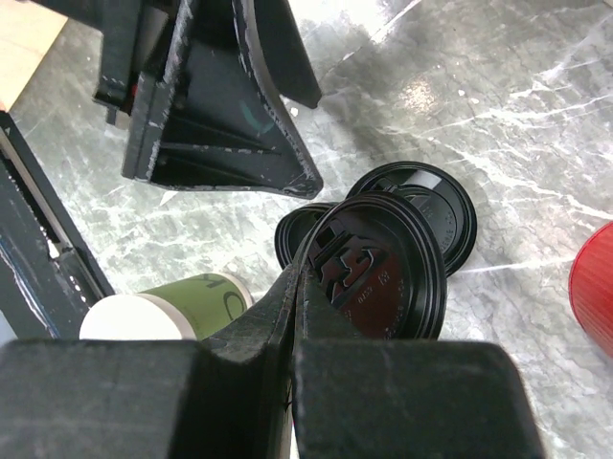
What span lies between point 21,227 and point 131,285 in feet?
0.488

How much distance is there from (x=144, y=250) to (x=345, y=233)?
25.6 cm

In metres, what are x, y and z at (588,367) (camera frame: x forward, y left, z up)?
(0.259, -0.191, -0.098)

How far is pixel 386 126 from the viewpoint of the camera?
275 mm

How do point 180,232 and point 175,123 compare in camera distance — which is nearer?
point 175,123

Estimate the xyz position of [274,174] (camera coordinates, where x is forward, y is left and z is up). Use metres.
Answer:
(0.170, 0.018, 0.024)

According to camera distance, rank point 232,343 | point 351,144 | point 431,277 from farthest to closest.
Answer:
point 351,144, point 431,277, point 232,343

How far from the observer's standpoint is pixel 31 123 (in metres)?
0.378

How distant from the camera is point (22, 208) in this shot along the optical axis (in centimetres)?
39.6

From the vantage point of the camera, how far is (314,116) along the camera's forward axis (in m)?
0.289

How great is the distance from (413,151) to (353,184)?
0.049 metres

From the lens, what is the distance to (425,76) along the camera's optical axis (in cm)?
26.2

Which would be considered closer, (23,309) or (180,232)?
(180,232)

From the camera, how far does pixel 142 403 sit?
31mm

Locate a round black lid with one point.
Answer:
[384,267]

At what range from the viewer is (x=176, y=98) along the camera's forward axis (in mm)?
134

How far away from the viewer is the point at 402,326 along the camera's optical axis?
184mm

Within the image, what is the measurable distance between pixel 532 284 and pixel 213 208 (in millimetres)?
256
